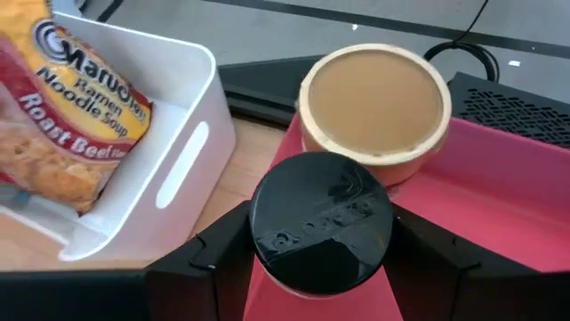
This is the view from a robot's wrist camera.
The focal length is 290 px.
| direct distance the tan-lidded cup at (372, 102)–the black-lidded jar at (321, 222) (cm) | 6 |
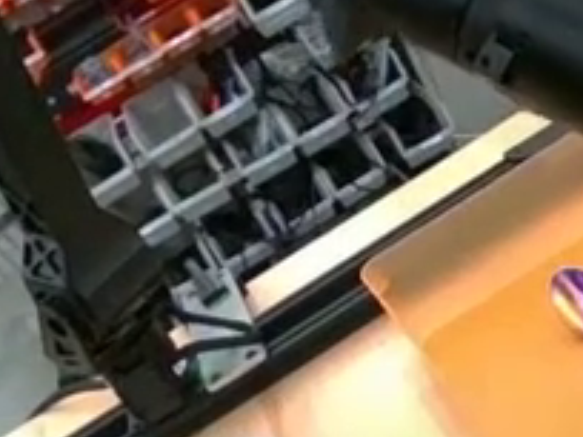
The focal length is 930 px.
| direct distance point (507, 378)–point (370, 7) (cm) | 29 |
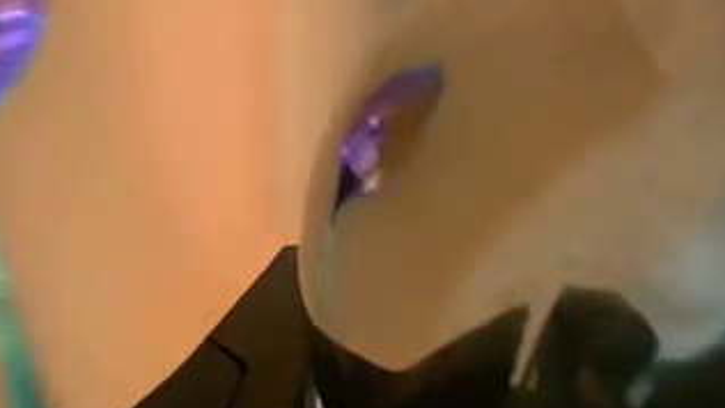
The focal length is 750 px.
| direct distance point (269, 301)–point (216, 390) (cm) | 2 |
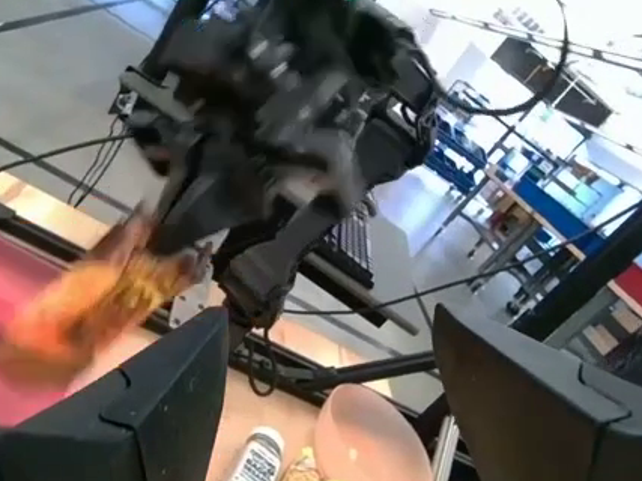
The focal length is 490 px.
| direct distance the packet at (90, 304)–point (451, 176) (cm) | 542 |
